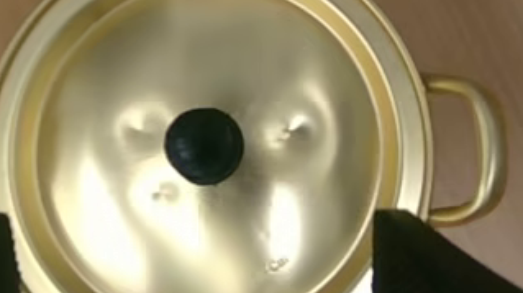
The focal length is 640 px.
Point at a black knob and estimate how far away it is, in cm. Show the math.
Location: (205, 139)
Edge pixels: (177, 117), (231, 171)
Apparent span = sqrt((231 - 177)**2 + (171 - 117)**2) = 76 px
Real span ~ 2.9 cm
Distance = focal length * real span / apparent span = 640 * 2.9 / 76 = 24.4 cm
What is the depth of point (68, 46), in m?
0.26
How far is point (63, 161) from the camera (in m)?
0.25
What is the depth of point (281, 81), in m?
0.25
